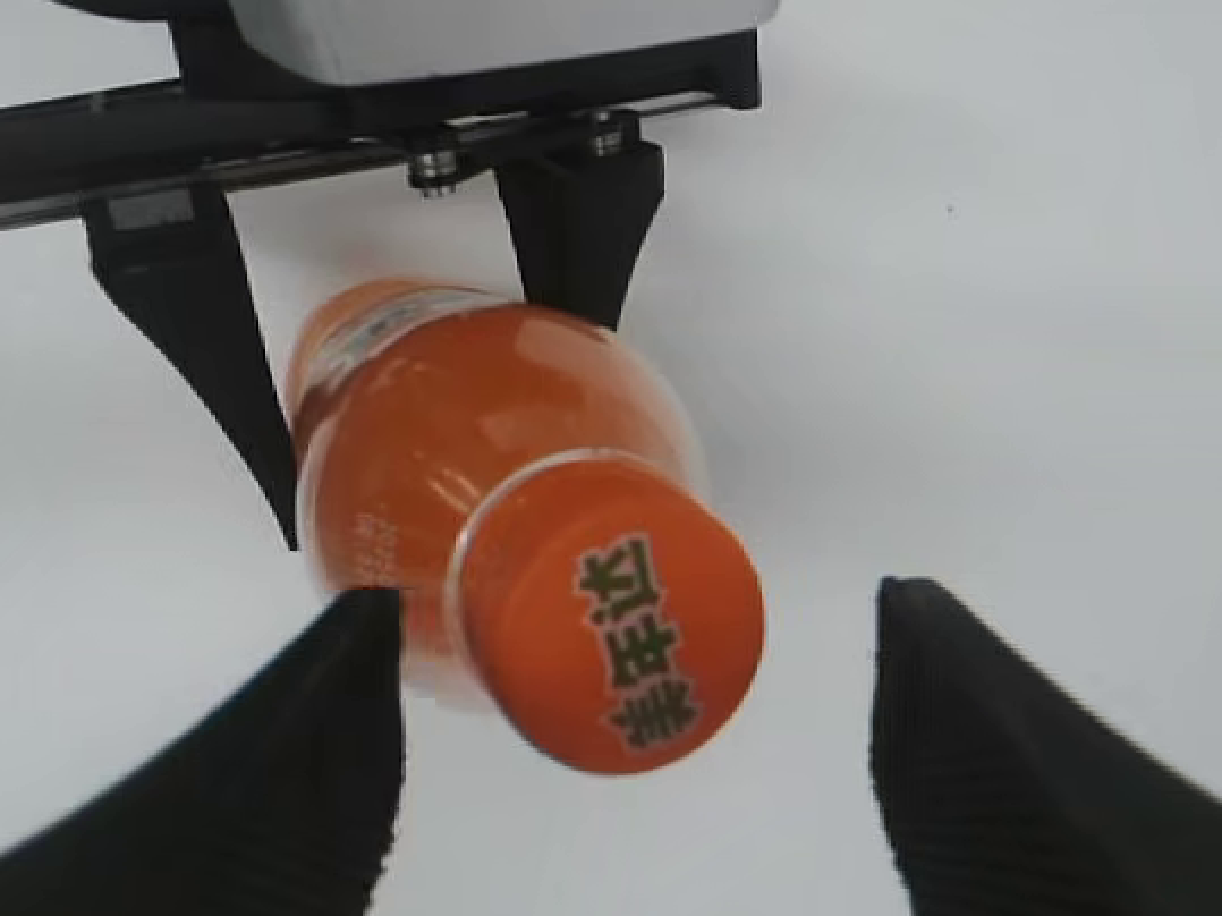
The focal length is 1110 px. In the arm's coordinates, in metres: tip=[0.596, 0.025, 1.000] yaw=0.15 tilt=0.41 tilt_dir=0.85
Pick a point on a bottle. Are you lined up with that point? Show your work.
Bottle: pixel (540, 617)
Going straight down, the gripper lands at: (647, 672)
Gap right in the image ≈ -0.014 m
Gap up in the image ≈ 0.011 m
Image right, in the arm's axes = (cos(yaw), sin(yaw)) = (cos(0.15), sin(0.15)) = (0.989, 0.149)
Image up, in the arm's axes = (-sin(yaw), cos(yaw)) = (-0.149, 0.989)
Move = gap right * image right + gap up * image up = -0.014 * (0.989, 0.149) + 0.011 * (-0.149, 0.989) = (-0.015, 0.009) m
Target = tip + move = (0.596, 0.025) + (-0.015, 0.009) = (0.581, 0.034) m
Distance to move = sqrt((-0.015)^2 + 0.009^2) = 0.017 m
Lined up (within 0.02 m)? 0.017 < 0.02, so yes
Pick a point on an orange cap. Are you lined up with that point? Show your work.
Orange cap: pixel (611, 595)
Going straight down, the gripper lands at: (647, 672)
Gap right in the image ≈ -0.007 m
Gap up in the image ≈ 0.012 m
Image right, in the arm's axes = (cos(yaw), sin(yaw)) = (cos(0.15), sin(0.15)) = (0.989, 0.149)
Image up, in the arm's axes = (-sin(yaw), cos(yaw)) = (-0.149, 0.989)
Move = gap right * image right + gap up * image up = -0.007 * (0.989, 0.149) + 0.012 * (-0.149, 0.989) = (-0.009, 0.011) m
Target = tip + move = (0.596, 0.025) + (-0.009, 0.011) = (0.587, 0.036) m
Distance to move = sqrt((-0.009)^2 + 0.011^2) = 0.014 m
Lined up (within 0.02 m)? 0.014 < 0.02, so yes
